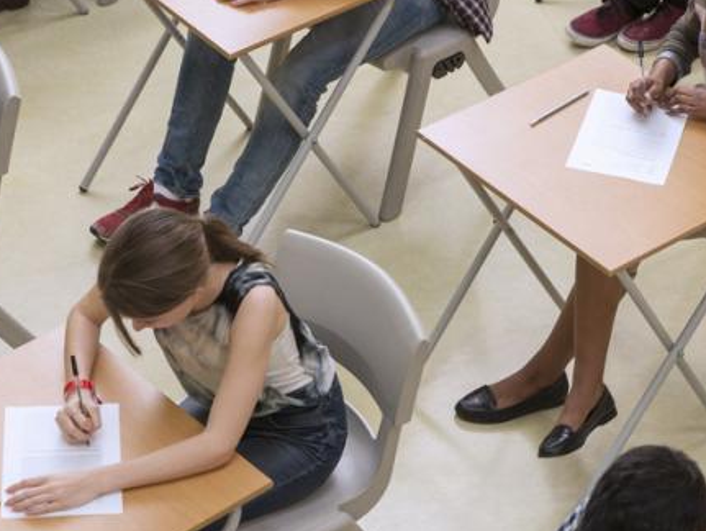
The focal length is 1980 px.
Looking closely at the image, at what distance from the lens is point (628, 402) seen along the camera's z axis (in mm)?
4599

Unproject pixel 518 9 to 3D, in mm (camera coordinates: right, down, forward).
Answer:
(485, -752, 5803)

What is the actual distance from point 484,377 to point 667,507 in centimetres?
199

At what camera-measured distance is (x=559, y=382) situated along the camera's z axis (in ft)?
15.0

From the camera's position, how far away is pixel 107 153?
17.2ft

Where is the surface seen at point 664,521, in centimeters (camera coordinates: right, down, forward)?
(42, 35, 268)

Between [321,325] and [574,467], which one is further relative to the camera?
[574,467]

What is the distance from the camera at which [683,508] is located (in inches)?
106

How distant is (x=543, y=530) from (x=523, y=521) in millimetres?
49

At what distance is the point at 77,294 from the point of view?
485 cm

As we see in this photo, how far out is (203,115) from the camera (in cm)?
484

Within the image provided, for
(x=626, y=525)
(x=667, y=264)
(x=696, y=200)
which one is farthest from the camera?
(x=667, y=264)

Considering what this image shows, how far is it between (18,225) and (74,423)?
5.63ft

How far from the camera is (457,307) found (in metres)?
4.72

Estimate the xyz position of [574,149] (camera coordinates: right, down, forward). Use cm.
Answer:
(46, -24, 411)

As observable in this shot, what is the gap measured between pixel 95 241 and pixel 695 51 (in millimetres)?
1615

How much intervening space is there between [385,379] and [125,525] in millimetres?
600

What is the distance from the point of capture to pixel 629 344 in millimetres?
4748

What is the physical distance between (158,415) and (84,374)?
0.54 ft

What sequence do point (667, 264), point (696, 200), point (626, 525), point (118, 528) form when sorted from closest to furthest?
point (626, 525)
point (118, 528)
point (696, 200)
point (667, 264)

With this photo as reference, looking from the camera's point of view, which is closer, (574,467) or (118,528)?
(118,528)

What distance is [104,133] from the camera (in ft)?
17.5

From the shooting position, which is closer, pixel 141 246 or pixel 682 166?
pixel 141 246
